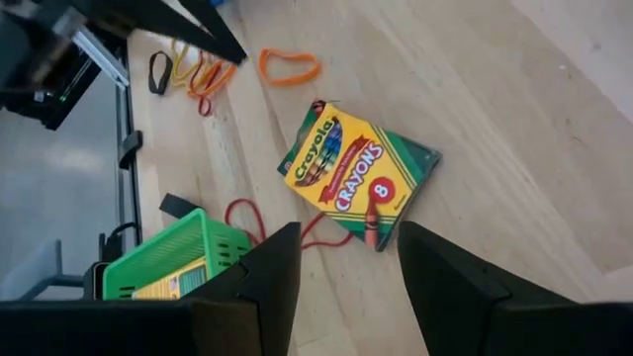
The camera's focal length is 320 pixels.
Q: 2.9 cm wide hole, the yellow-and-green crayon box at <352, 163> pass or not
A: no
